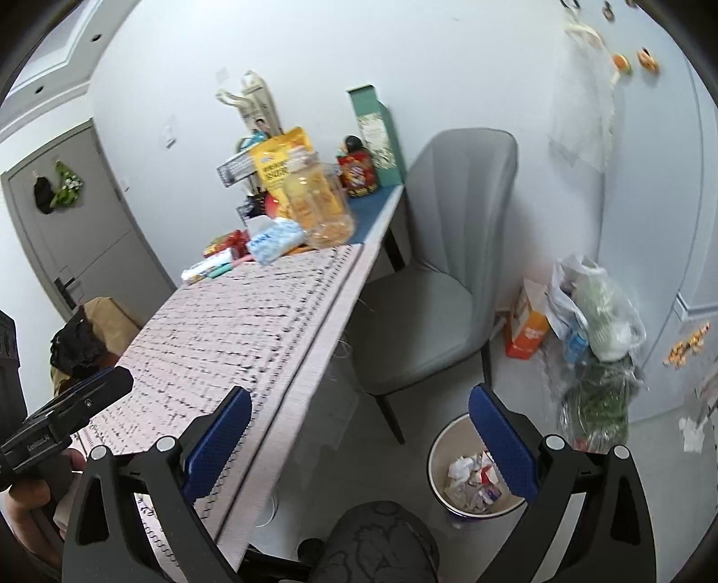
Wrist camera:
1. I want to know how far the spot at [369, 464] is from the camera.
911mm
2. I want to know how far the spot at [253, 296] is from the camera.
536mm
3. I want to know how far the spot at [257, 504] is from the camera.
210mm
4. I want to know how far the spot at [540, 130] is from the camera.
599mm
